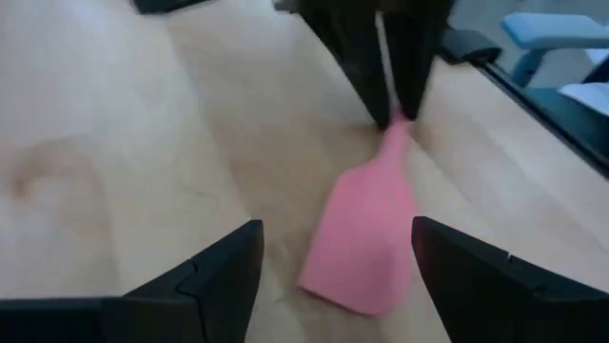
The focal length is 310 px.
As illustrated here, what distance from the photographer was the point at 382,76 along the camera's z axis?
0.474 feet

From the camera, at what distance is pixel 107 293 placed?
0.09 metres

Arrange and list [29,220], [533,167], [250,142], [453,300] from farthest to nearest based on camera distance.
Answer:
[533,167] > [250,142] > [29,220] > [453,300]

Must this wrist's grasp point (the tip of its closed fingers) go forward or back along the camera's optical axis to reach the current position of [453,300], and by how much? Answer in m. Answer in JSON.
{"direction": "back", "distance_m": 0.028}

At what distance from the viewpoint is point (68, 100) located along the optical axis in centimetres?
13.4

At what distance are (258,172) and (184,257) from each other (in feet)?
0.14

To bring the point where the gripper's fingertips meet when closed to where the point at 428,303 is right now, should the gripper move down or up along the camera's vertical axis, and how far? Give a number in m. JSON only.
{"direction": "down", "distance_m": 0.026}

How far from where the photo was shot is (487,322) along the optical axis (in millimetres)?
68

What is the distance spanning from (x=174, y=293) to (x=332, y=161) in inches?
3.60

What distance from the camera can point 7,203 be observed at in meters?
0.10

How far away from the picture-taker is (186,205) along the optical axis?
11.4cm

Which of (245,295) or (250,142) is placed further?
(250,142)

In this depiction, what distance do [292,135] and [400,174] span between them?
5.2 centimetres

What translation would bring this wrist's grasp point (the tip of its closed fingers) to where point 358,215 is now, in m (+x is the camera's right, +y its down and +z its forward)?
(0.010, -0.003, 0.014)

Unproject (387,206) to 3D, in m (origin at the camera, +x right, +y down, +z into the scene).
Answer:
(0.034, 0.013, 0.128)

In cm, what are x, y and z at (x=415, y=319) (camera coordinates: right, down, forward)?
(3.6, 4.8, 10.2)

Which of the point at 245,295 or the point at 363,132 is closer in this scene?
the point at 245,295

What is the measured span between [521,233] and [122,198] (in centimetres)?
16.2

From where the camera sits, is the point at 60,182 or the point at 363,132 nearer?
the point at 60,182

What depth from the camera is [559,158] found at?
16.4 cm

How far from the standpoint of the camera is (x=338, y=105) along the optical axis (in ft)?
0.52

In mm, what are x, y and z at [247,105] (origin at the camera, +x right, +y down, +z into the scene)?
(-29, -34, 149)

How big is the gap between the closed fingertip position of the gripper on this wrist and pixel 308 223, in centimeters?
1.2

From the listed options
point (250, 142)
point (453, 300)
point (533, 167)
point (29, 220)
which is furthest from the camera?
point (533, 167)

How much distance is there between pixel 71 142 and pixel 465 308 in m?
0.15

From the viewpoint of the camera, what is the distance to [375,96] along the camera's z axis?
0.15 meters

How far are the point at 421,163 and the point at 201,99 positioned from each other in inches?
4.29
